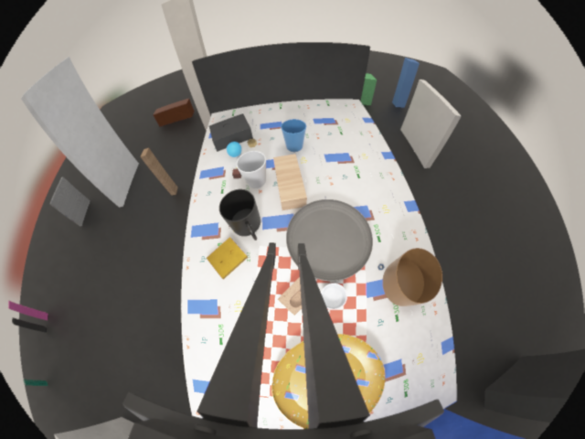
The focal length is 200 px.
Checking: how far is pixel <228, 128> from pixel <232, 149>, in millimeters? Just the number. 125
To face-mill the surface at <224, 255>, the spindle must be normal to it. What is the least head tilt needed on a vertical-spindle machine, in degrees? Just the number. 0
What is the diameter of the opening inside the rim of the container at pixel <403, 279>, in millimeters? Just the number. 133
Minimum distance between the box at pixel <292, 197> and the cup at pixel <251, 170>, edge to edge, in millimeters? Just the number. 28
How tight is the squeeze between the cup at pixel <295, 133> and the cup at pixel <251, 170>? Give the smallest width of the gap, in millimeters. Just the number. 114
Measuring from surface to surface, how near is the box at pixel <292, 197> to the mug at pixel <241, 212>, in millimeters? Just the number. 64
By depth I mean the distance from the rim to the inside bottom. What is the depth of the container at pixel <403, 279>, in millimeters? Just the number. 86
